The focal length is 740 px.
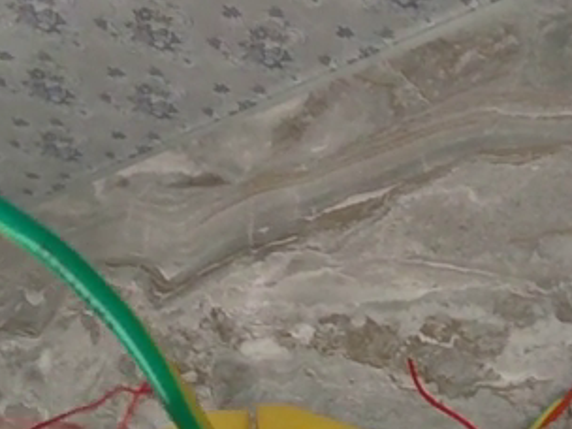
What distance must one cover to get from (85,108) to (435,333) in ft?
1.178

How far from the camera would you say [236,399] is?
479mm

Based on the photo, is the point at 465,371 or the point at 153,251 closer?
the point at 465,371

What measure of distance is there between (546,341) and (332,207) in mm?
169

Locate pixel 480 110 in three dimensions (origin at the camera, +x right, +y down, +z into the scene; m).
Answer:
(0.123, -0.067, 0.470)

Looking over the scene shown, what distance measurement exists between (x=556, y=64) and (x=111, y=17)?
1.007 feet

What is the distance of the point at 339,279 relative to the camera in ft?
1.556

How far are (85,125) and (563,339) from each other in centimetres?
43.2

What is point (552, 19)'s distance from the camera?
1.534 ft

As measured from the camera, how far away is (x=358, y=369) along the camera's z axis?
1.445ft

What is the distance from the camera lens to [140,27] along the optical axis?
0.538 metres

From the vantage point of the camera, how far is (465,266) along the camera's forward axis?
43.0cm

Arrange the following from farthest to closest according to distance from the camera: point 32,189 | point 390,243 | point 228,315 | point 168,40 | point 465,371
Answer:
point 32,189
point 168,40
point 228,315
point 390,243
point 465,371

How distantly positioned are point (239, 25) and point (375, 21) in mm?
100

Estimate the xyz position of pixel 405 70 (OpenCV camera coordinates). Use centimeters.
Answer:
(8.4, -10.2, 51.8)

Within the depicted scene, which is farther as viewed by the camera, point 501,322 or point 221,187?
point 221,187

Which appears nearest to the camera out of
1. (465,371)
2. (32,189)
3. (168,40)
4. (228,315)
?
(465,371)

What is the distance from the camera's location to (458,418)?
1.293ft

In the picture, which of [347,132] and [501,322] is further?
[347,132]

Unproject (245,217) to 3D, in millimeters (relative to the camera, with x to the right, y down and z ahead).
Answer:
(-30, 1, 544)

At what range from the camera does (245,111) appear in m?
0.595

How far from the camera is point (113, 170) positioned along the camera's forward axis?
0.663 meters

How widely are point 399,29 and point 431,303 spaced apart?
0.213m
